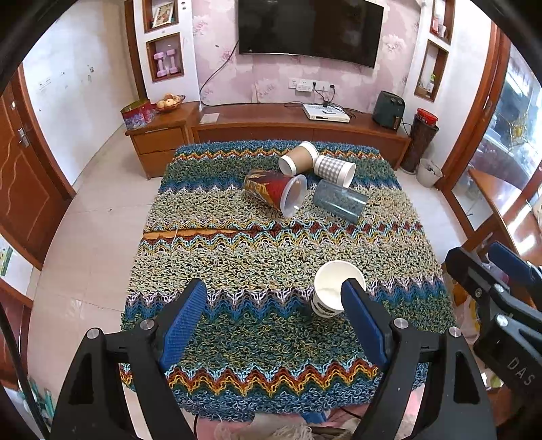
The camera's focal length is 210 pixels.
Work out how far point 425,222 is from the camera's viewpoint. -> 1.31 meters
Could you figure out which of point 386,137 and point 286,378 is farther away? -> Point 386,137
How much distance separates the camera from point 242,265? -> 0.36 meters
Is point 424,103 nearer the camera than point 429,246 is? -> No
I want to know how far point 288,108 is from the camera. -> 1.47 meters
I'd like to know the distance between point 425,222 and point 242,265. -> 1.58 meters
